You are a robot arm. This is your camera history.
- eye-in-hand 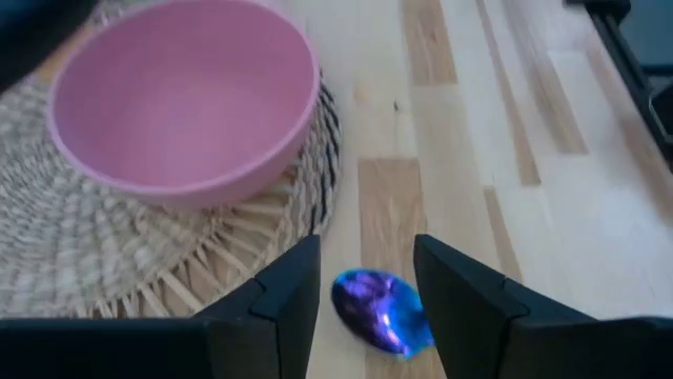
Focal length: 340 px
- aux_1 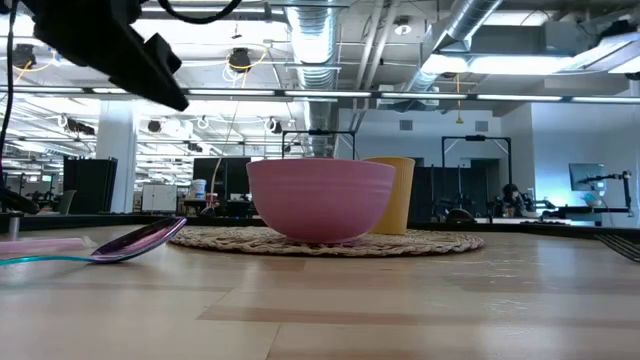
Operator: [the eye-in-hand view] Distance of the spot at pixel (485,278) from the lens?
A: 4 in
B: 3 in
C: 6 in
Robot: B
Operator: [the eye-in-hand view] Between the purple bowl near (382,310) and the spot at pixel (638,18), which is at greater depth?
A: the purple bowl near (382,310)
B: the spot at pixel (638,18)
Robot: B
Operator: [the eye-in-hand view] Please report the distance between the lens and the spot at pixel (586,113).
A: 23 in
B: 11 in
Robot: B
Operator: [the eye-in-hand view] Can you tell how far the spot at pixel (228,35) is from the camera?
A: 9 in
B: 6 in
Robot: A
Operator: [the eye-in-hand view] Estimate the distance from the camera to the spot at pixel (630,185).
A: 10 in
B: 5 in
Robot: A
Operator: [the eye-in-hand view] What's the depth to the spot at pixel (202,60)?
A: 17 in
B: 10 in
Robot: B
